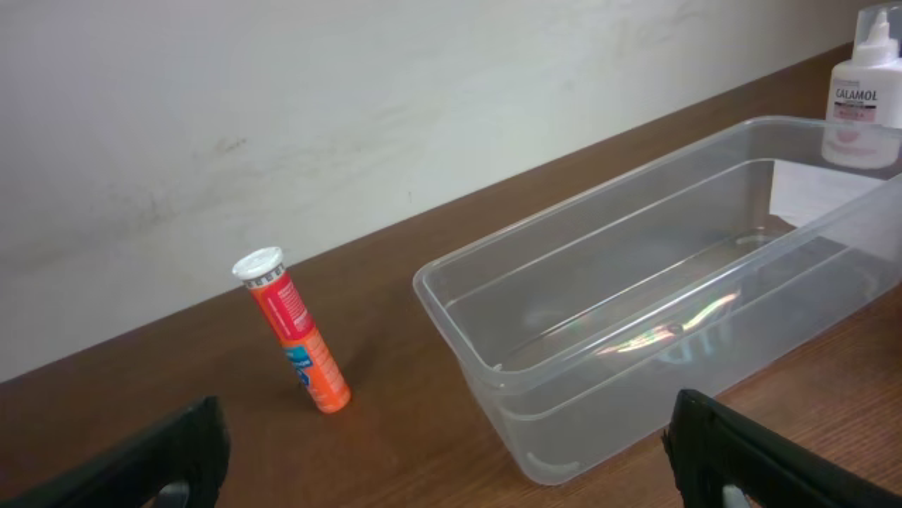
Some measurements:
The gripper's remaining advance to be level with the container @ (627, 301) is 0.245 m.
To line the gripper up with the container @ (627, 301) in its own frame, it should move 0.142 m right and 0.124 m down.
